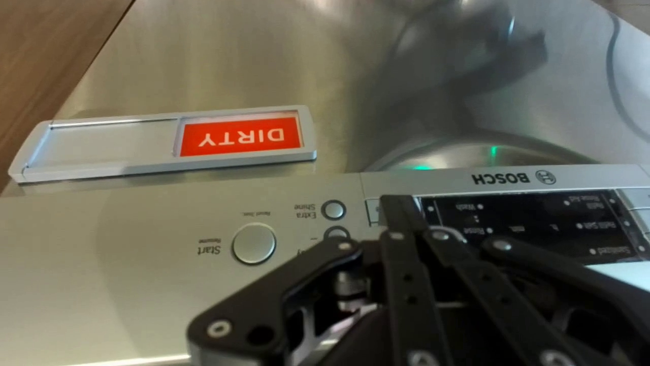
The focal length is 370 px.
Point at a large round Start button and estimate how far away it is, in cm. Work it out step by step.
Location: (254, 245)
Edge pixels: (233, 254), (274, 233)
Size in the image = sqrt((274 - 233)^2 + (254 - 233)^2) = 46 px
Real size ≈ 2.1 cm
Depth = focal length * real size / size in the image = 370 * 2.1 / 46 = 16.9 cm
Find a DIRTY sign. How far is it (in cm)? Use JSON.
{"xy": [240, 136], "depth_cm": 23.7}
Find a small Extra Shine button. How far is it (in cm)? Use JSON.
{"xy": [334, 210], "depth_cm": 19.3}
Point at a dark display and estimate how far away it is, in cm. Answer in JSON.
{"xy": [532, 223], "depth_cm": 19.9}
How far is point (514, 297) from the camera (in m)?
0.090
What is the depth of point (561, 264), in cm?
11.0
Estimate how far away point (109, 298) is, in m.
0.164
